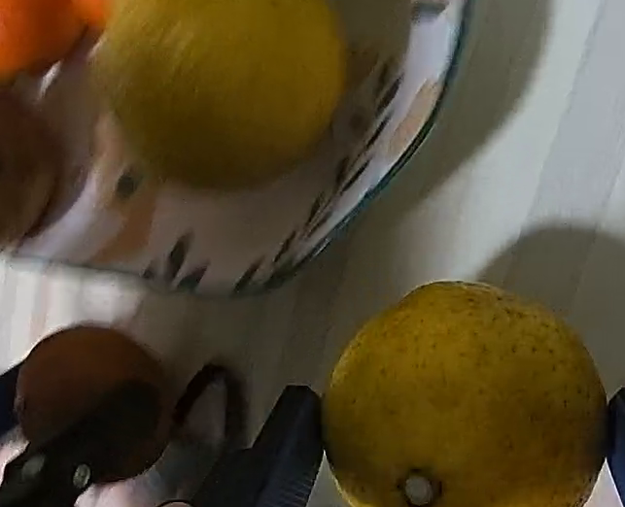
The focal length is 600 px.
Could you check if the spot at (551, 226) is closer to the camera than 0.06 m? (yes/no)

no

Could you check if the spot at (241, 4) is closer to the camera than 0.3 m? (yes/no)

yes

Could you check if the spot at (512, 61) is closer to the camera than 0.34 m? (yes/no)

yes

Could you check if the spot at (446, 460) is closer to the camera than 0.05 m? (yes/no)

no

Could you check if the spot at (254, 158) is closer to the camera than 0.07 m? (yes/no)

no

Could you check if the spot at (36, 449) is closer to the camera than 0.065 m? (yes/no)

no

